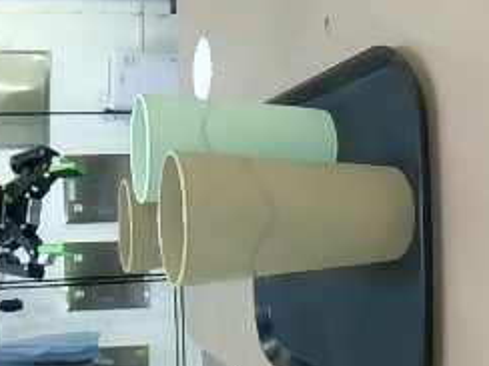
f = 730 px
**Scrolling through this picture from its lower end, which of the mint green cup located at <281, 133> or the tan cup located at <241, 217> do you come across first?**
The tan cup.

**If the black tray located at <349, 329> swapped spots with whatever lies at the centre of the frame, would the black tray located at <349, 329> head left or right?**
Left.

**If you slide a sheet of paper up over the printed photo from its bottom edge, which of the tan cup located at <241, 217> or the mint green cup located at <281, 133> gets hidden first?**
The tan cup.

